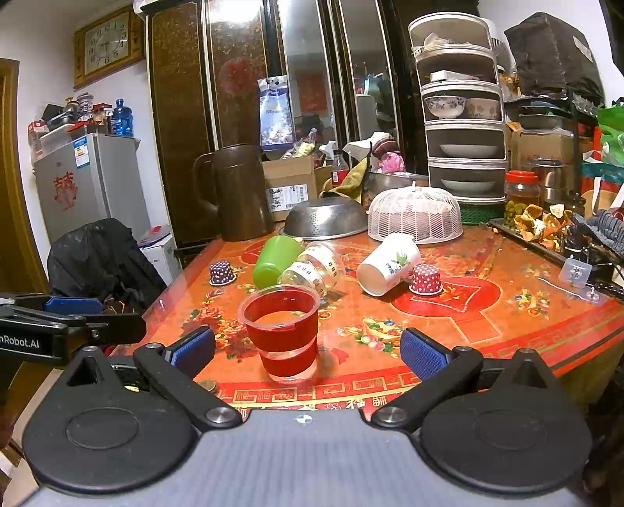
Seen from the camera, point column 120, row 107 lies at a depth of one hundred forty-five centimetres.
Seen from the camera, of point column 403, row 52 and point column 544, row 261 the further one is point column 403, row 52.
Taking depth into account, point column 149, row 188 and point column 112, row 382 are two hundred four centimetres apart.
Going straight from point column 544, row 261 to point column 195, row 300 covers sixty-two centimetres.
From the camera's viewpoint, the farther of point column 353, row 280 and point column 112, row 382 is point column 353, row 280.
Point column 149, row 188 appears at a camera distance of one hundred seventy-four centimetres.
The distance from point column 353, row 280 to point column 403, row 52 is one hundred thirty-two centimetres.
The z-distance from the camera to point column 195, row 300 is forty-five centimetres.
